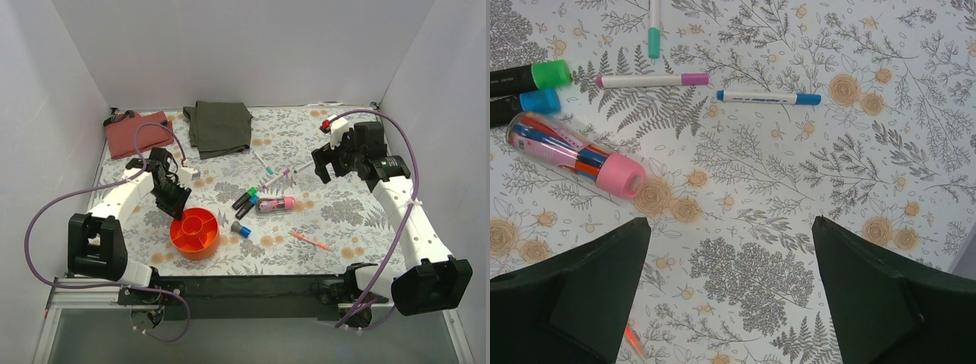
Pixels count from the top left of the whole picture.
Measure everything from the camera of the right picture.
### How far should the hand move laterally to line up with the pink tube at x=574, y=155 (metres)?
0.157 metres to the left.

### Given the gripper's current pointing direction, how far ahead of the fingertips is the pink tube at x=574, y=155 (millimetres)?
128 millimetres.

